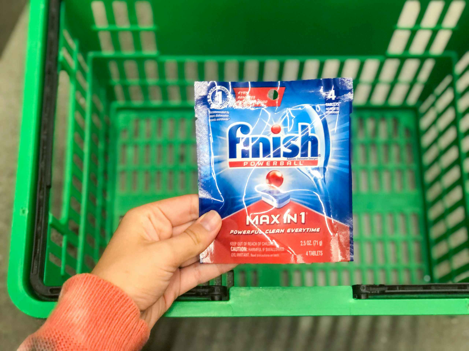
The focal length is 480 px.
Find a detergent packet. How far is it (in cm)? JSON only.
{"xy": [275, 169], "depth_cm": 36.9}
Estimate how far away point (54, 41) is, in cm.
36.8
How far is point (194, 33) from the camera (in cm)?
42.1
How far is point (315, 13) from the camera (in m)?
0.401
